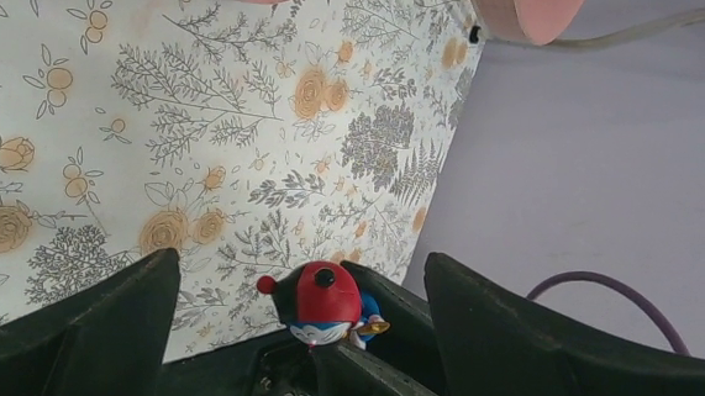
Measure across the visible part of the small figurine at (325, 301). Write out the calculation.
Actual span ≈ 2.8 cm
Endpoints: (292, 332), (352, 277)
Span in pixels = √((352 − 292)² + (332 − 277)²) = 81 px
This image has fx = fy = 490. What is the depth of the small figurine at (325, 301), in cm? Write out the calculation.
Depth = focal length × actual span ÷ span in pixels = 490 × 2.8 ÷ 81 = 16.9 cm
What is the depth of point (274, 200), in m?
0.421
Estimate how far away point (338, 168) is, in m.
0.489
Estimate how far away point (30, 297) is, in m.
0.270
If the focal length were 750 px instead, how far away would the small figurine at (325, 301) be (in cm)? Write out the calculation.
Depth = focal length × actual span ÷ span in pixels = 750 × 2.8 ÷ 81 = 25.9 cm
